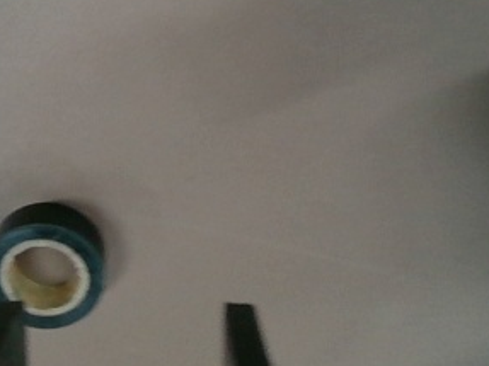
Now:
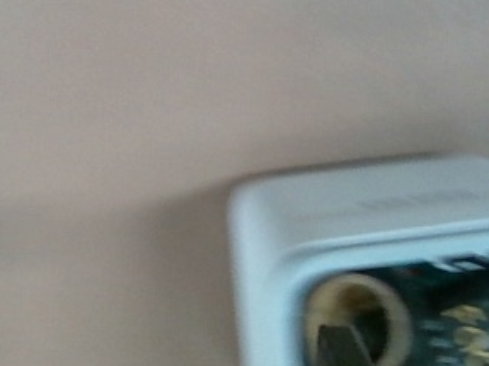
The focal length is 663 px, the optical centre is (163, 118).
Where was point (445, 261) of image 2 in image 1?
out of view
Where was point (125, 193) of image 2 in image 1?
[445, 75]
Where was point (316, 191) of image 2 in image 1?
out of view
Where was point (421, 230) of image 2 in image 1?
out of view
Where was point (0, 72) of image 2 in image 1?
out of view
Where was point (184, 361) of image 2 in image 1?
out of view
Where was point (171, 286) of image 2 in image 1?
out of view
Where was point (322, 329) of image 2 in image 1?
on the gripper
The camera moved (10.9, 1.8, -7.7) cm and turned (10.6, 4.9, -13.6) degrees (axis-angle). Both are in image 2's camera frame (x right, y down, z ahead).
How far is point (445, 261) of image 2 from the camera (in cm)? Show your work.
Same point in image 1: out of view, so can't triangulate
Depth by eye ≈ 25.1 cm
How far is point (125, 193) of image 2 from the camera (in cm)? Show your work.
Same point in image 1: (445, 75)
Lens distortion: small
Without the rotation = (445, 75) rotated by (-10.6, -4.9, 13.6) degrees = (372, 256)
Shift in x = 372 - 125 = 247 px
Pixels from centre = 372 - 163 = 209 px
Depth = (focal length * move right - pixels from centre * move ahead) / shift = (663 * 10.9 - 209 * (-7.7)) / 247 = (7226.7 - (-1609.3)) / 247 = 8836 / 247 = 35.8 cm
